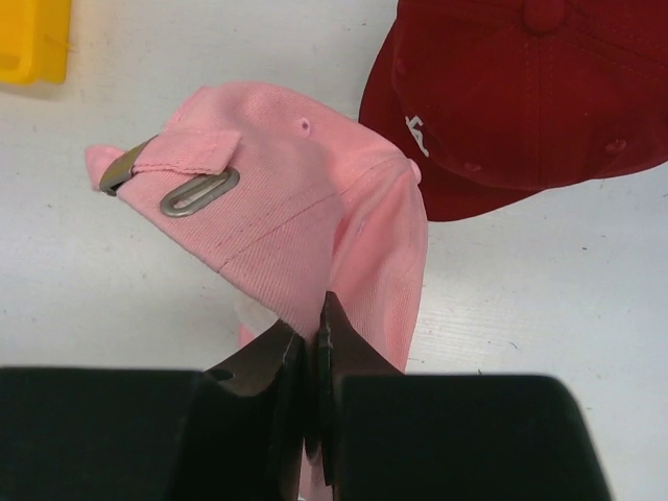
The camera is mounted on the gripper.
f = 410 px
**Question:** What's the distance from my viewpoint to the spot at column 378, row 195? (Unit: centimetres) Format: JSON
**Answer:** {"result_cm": 18.1}

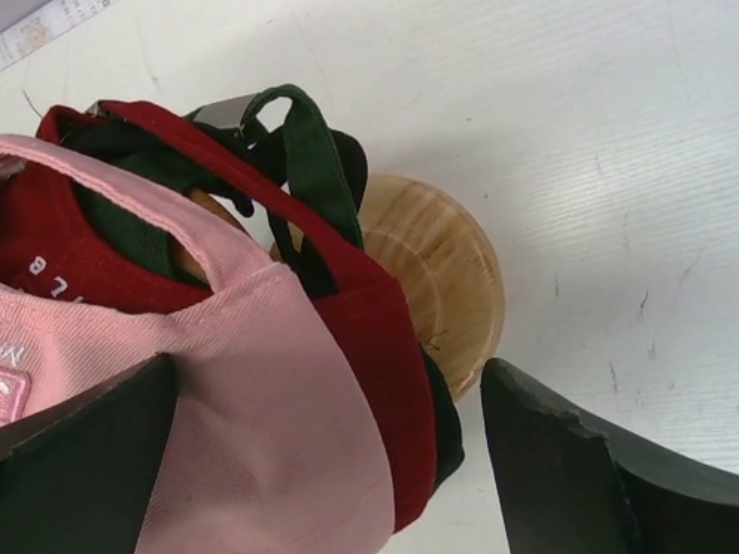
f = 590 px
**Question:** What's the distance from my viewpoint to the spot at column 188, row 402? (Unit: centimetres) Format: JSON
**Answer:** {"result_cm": 13.7}

